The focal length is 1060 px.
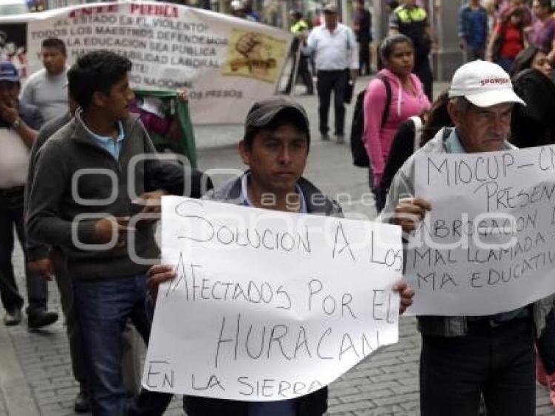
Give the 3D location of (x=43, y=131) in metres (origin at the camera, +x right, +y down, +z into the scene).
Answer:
(-1.10, -0.36, 4.98)

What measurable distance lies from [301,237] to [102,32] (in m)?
10.5

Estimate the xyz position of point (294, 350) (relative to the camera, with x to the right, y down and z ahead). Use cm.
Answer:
(5, 40, 295)

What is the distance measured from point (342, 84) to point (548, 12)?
10.1ft

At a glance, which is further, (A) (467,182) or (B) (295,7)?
(B) (295,7)

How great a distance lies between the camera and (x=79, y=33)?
42.5ft

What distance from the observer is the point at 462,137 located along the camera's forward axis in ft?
11.1

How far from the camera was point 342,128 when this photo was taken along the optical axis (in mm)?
14702

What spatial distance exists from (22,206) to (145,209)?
3637 mm

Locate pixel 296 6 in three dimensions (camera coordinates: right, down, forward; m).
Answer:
(0.67, -7.04, 37.03)

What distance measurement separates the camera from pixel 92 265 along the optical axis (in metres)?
4.31

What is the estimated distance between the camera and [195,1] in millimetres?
25019

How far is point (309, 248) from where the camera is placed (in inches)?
118

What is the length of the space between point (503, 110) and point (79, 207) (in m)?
1.83

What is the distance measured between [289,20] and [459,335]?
29726 millimetres

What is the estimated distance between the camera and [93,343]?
4.30 metres

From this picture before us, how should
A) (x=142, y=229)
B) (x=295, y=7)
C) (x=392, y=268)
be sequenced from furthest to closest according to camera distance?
(x=295, y=7), (x=142, y=229), (x=392, y=268)

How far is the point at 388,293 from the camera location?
3.03 m

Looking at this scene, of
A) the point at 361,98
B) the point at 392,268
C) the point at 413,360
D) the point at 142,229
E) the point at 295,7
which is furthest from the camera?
the point at 295,7

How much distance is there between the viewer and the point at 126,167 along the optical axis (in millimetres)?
4341

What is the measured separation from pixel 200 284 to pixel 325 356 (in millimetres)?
403

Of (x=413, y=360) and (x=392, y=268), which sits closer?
(x=392, y=268)

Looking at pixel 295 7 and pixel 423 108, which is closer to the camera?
pixel 423 108
